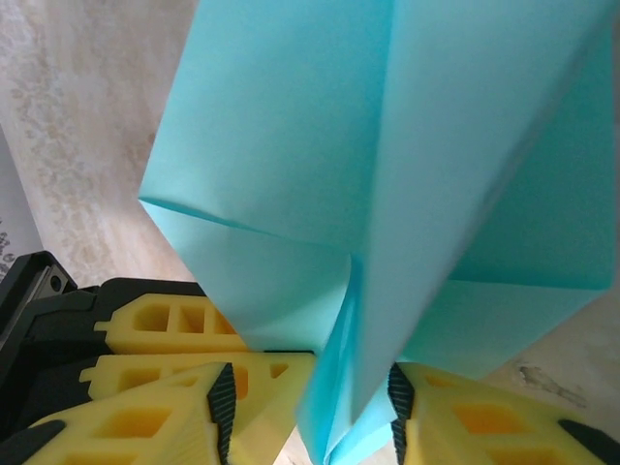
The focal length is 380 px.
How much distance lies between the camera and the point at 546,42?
0.058 meters

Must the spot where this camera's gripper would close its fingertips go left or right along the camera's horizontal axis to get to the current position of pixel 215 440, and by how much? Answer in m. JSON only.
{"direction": "left", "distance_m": 0.020}

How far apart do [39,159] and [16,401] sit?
39.1cm

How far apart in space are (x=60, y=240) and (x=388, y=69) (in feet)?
1.609

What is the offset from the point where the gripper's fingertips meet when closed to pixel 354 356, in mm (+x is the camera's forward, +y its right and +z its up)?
(4, 11, 5)

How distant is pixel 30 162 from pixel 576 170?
537mm

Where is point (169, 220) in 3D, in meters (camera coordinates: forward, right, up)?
(0.090, -0.034, 0.004)

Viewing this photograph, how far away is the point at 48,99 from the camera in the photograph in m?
0.303

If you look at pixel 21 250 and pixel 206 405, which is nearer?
pixel 206 405

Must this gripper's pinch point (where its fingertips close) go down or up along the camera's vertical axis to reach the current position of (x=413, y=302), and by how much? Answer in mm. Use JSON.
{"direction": "up", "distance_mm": 22}

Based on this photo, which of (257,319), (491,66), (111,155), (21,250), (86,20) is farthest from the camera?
(21,250)

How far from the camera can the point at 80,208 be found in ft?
1.085

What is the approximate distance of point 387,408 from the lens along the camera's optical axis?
0.338 ft

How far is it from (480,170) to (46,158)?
427mm

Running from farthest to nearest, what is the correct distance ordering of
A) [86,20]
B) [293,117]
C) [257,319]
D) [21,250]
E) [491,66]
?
[21,250], [86,20], [257,319], [293,117], [491,66]

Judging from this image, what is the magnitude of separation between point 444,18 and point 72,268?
1.631 feet

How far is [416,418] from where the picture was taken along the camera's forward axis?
7.1cm

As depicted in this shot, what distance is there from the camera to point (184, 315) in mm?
122

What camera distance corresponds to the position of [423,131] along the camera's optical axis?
7.0 centimetres

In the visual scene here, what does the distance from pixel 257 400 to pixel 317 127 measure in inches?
2.84

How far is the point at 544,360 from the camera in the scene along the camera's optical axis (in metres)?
0.079

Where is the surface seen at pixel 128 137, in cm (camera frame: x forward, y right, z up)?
(20.5, -9.9, 5.4)

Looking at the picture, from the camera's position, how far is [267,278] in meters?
0.099

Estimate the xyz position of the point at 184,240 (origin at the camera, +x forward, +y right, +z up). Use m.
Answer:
(0.093, -0.031, -0.001)

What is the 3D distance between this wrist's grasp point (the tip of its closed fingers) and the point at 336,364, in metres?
0.018

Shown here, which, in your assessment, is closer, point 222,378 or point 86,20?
point 222,378
